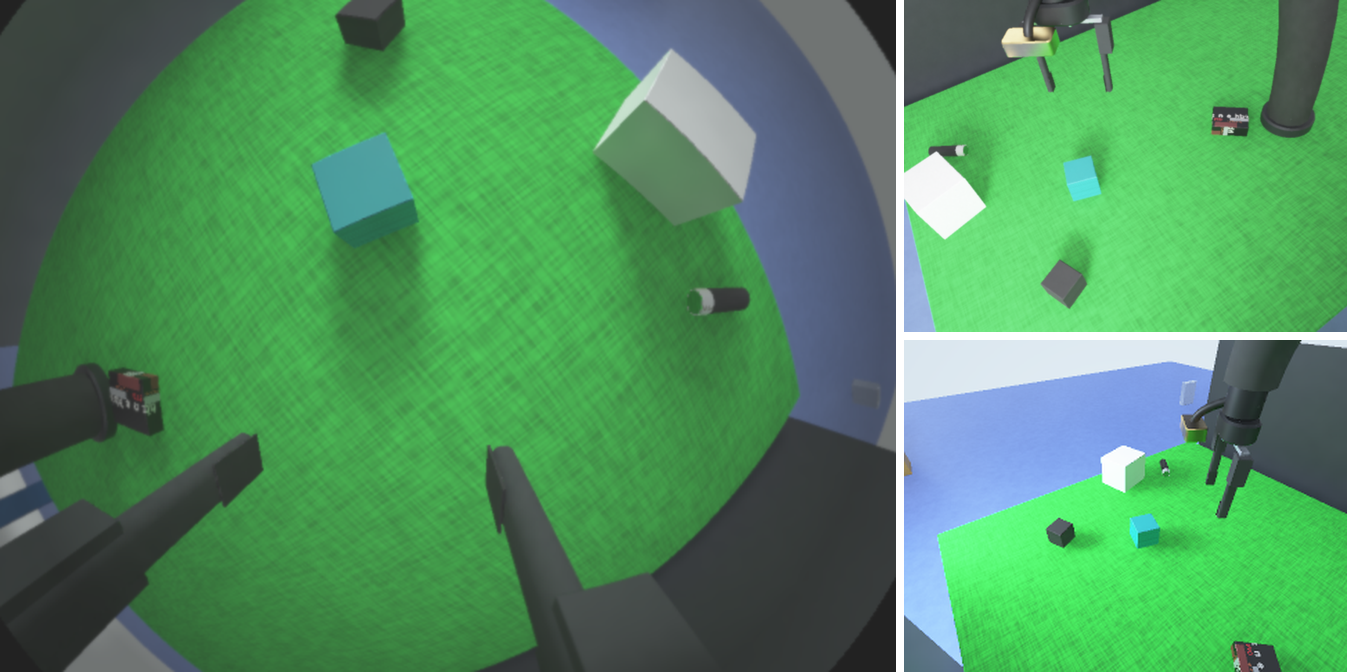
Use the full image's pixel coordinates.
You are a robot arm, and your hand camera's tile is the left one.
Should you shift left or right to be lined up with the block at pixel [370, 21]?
left
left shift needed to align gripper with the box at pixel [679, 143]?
no
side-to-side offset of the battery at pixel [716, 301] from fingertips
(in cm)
right 24.8 cm
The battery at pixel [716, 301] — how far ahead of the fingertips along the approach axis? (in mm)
80 mm
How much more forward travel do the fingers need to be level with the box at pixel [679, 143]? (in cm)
3.2 cm
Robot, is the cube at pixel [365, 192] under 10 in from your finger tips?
yes
